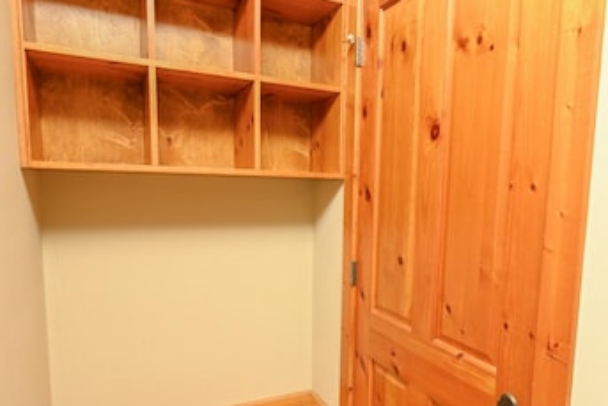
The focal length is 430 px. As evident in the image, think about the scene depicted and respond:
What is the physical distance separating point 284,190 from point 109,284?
0.78 metres

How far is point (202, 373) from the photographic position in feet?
5.92

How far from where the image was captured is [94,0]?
161cm

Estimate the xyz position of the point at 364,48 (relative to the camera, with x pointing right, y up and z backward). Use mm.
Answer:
(222, 527, -1557)

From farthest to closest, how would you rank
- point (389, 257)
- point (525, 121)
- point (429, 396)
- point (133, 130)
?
point (133, 130)
point (389, 257)
point (429, 396)
point (525, 121)

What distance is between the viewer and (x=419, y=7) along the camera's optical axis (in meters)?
1.29

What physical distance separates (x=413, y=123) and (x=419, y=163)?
13cm

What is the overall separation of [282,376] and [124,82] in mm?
1366

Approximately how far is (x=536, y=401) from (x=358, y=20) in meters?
1.32

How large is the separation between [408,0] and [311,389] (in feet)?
5.38

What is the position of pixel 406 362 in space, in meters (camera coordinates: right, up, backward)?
(0.33, -0.51, -1.30)

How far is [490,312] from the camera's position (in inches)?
39.1

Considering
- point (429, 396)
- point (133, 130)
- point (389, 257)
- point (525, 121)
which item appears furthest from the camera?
point (133, 130)

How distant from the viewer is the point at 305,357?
1.98 meters

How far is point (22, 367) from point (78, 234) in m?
0.55

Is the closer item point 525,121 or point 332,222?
point 525,121

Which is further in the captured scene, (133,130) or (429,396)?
(133,130)

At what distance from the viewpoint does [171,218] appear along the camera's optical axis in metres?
1.75

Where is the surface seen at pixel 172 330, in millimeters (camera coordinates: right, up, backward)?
(-523, -531, -1765)

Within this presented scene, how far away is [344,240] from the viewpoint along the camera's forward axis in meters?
1.65

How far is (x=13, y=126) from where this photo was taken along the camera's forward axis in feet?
4.12

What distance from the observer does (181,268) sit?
5.81 feet

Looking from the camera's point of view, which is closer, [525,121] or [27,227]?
[525,121]
